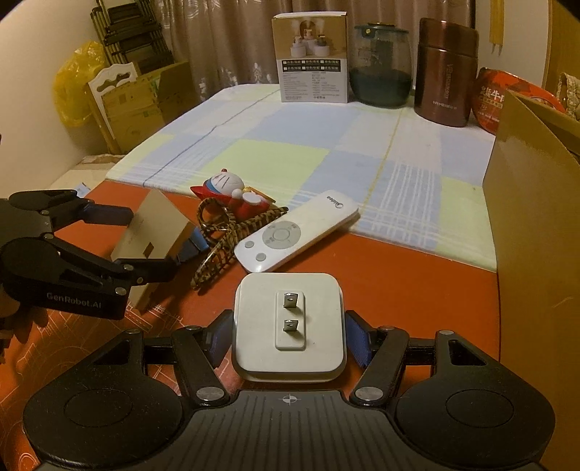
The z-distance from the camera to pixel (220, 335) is 0.107 meters.
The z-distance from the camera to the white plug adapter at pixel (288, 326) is 0.116 meters.
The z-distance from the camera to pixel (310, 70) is 0.421 meters.
